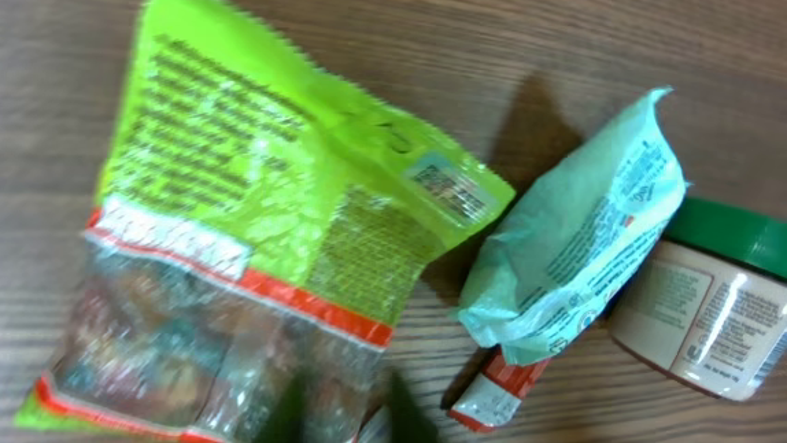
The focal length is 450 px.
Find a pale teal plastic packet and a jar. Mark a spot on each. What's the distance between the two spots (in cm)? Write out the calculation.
Pale teal plastic packet: pixel (562, 254), depth ≈ 18.7 cm
Jar: pixel (699, 310), depth ≈ 20.1 cm
Difference across the image ≈ 7.5 cm
Depth difference = 20.1 - 18.7 = 1.4 cm
Total distance = √(difference across the image² + depth difference²) = √(7.5² + 1.4²) = 7.6 cm
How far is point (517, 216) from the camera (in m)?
0.200
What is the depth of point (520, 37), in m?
0.187
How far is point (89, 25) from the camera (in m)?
0.141
